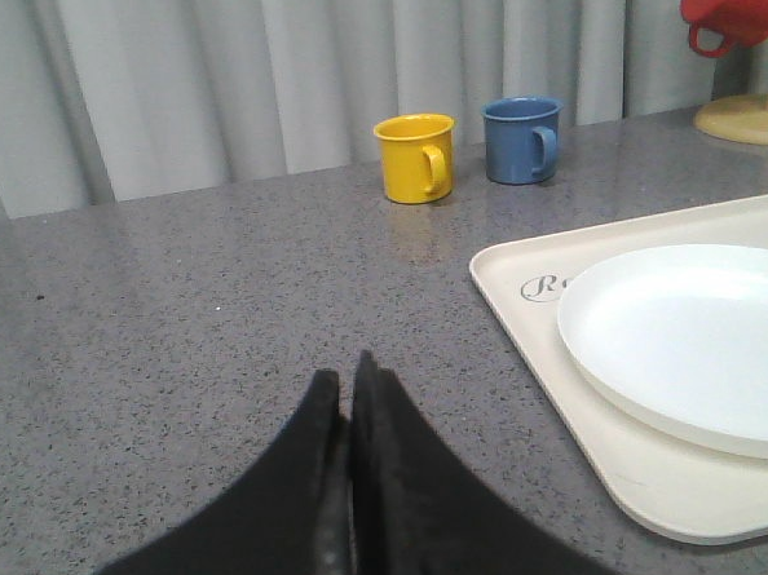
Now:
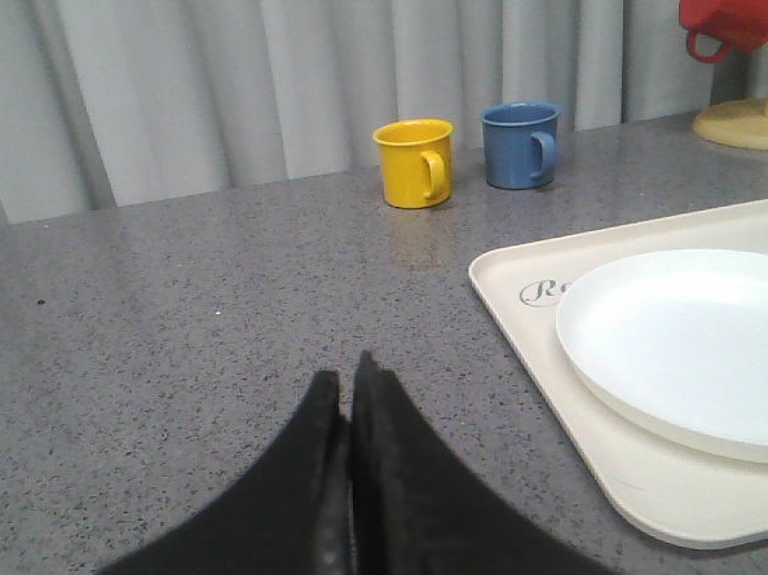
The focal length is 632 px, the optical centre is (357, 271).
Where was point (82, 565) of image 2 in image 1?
[82, 560]
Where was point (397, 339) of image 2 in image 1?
[398, 334]
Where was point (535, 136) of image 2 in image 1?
[537, 131]
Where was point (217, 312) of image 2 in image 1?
[217, 307]
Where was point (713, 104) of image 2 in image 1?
[714, 98]
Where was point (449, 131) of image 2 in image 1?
[450, 125]
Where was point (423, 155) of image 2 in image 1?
[424, 150]
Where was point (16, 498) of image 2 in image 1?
[15, 493]
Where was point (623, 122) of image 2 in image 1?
[624, 116]
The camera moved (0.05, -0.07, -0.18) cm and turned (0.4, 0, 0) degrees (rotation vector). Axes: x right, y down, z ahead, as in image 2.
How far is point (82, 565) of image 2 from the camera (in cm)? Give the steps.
Match in image 1: (82, 560)
Lens distortion: small
Corrected for the turn = (82, 560) rotated by (-0.4, 0, 0) degrees = (81, 565)
Shift in x = 81 - 82 = -1 px, too small to triangulate
Depth by eye: about 29.4 cm
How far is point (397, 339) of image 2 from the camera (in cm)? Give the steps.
Match in image 1: (398, 334)
Lens distortion: small
Corrected for the turn = (398, 334) rotated by (-0.4, 0, 0) degrees = (398, 338)
Shift in x = 398 - 397 = 1 px, too small to triangulate
Depth by eye: about 42.0 cm
